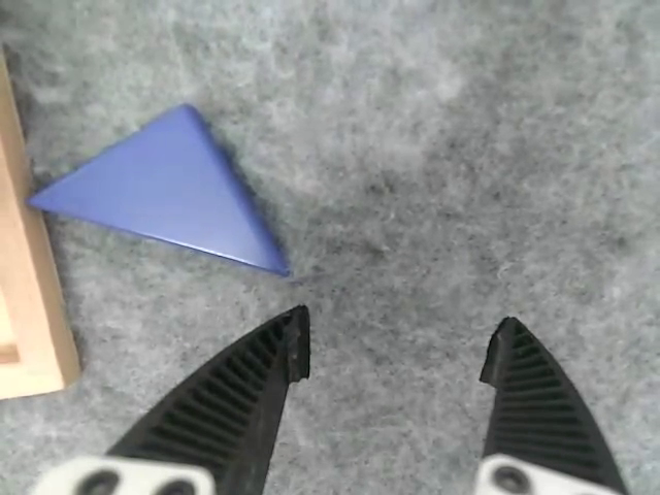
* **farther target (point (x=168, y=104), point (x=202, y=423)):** point (x=168, y=104)
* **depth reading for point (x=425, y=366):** 13 cm
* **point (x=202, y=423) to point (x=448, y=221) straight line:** 8 cm
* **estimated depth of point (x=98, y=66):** 12 cm
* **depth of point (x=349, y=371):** 13 cm
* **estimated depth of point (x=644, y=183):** 13 cm
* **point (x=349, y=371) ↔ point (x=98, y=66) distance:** 11 cm
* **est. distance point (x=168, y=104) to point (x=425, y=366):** 10 cm
